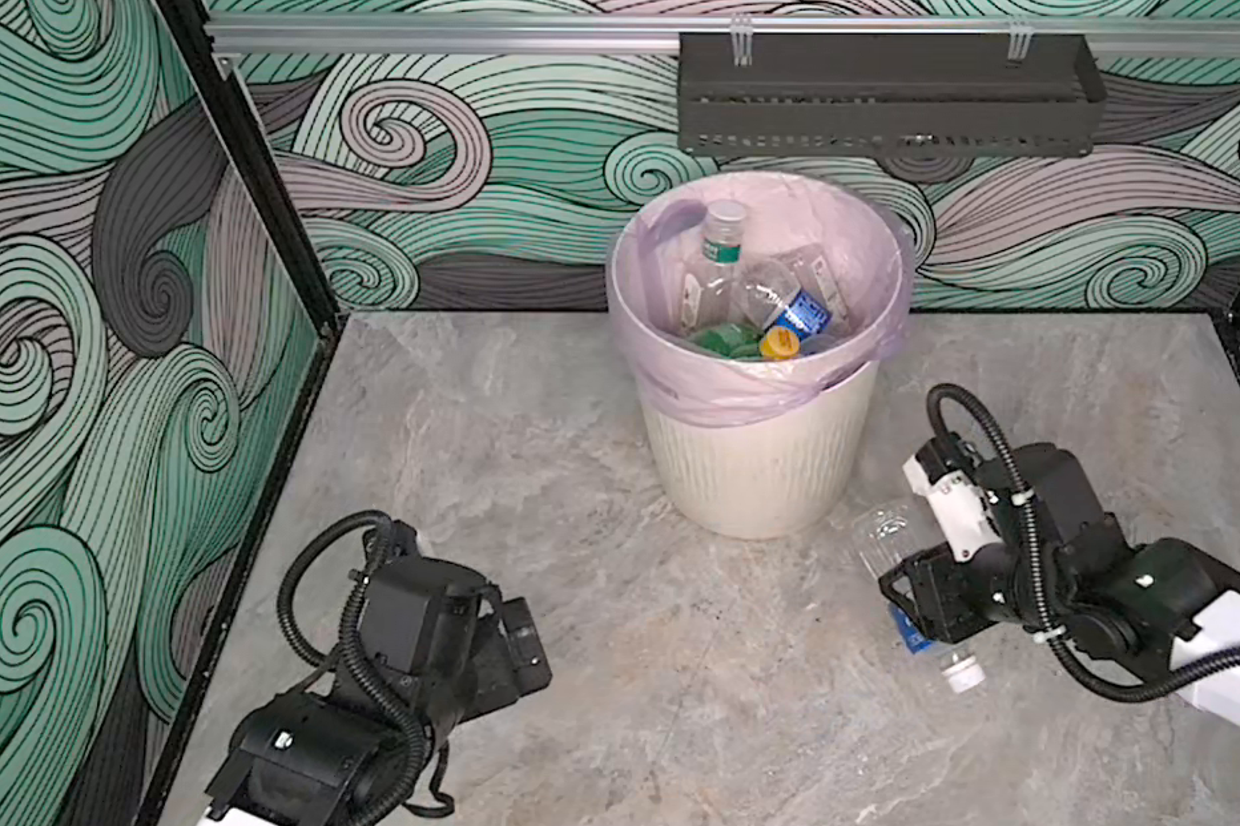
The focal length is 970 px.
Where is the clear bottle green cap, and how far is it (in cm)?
(717, 299), 97.1 cm
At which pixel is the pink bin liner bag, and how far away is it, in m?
(661, 234), 0.941 m
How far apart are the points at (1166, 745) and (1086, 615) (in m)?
0.400
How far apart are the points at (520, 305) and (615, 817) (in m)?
0.664
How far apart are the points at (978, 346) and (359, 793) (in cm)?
90.2
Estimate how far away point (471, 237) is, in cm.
116.3
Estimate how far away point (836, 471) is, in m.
0.969
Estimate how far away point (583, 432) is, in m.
1.121
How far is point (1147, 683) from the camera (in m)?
0.572
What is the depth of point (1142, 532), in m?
1.032
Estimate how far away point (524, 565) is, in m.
1.008
